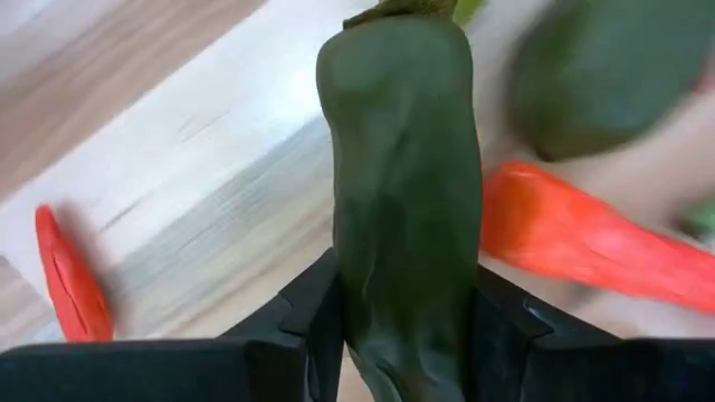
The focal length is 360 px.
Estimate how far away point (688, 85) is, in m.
0.111
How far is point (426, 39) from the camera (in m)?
0.072
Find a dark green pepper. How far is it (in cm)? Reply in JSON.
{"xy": [393, 61], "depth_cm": 7.3}
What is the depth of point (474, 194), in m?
0.078
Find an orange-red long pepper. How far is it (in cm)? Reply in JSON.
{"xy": [75, 292], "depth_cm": 13.6}
